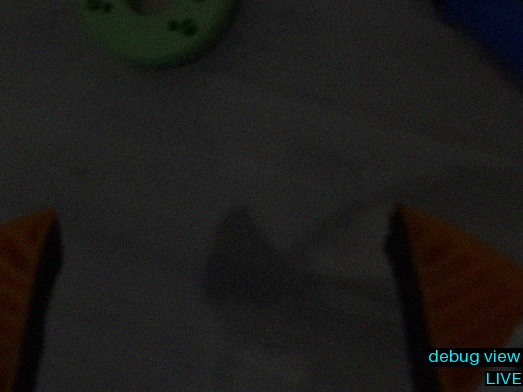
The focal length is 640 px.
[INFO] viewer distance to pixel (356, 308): 34 centimeters
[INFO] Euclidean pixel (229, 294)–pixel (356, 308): 7 centimeters
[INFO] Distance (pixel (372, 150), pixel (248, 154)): 7 centimeters
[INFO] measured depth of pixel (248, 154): 35 centimeters
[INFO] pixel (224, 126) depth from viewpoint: 36 centimeters
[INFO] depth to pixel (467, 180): 33 centimeters
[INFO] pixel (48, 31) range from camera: 37 centimeters
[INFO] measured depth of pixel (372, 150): 34 centimeters
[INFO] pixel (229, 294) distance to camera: 36 centimeters
